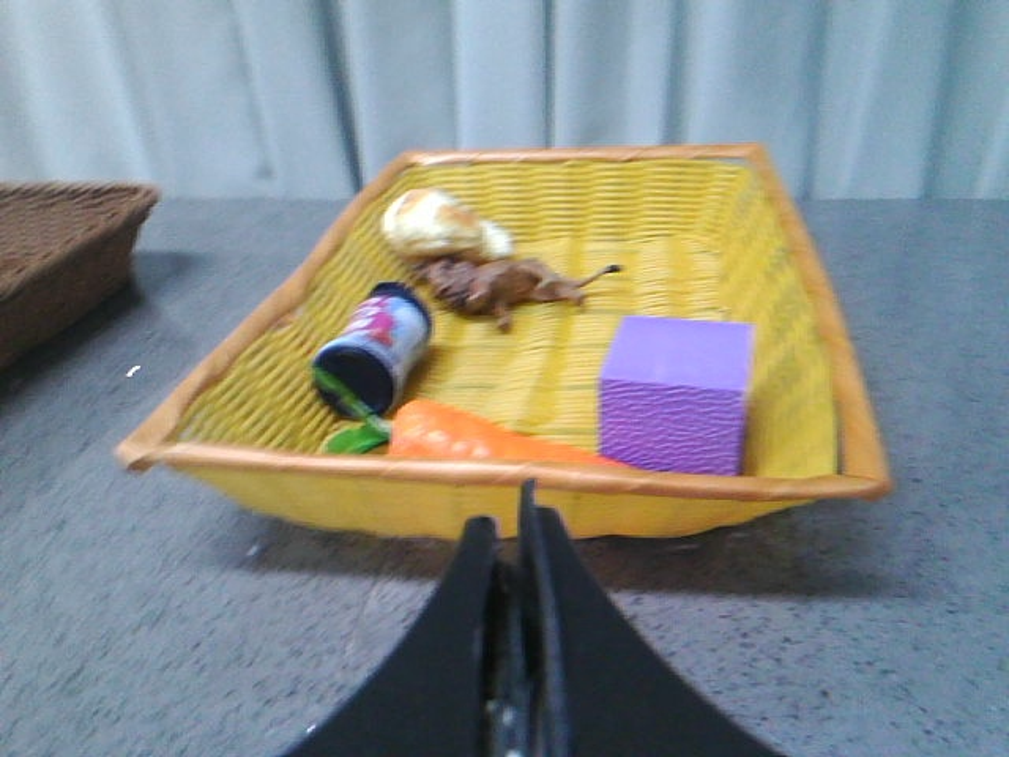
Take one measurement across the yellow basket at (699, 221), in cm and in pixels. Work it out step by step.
True span ≈ 29.7 cm
Opposite edges: (212, 352), (847, 336)
Span in the image = √((847 − 212)² + (352 − 336)²) = 635 px
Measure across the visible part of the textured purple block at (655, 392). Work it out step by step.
True span ≈ 5.7 cm
Opposite edges: (601, 388), (744, 400)
Span in the image = √((744 − 601)² + (400 − 388)²) = 144 px
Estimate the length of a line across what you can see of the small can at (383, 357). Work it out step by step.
True span ≈ 4.1 cm
Opposite edges: (348, 327), (406, 378)
Span in the image = √((406 − 348)² + (378 − 327)²) = 77 px
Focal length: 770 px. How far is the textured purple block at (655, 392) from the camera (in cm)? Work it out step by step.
Depth = focal length × true span ÷ span in the image = 770 × 5.7 ÷ 144 = 30.5 cm
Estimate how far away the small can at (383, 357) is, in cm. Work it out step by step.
Depth = focal length × true span ÷ span in the image = 770 × 4.1 ÷ 77 = 41.0 cm
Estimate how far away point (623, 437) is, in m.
0.34
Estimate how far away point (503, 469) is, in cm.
28.5
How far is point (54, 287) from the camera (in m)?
0.52
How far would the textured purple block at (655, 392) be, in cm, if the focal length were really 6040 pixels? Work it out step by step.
Depth = focal length × true span ÷ span in the image = 6040 × 5.7 ÷ 144 = 239.1 cm
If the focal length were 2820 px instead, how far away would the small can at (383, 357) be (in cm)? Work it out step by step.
Depth = focal length × true span ÷ span in the image = 2820 × 4.1 ÷ 77 = 150.2 cm
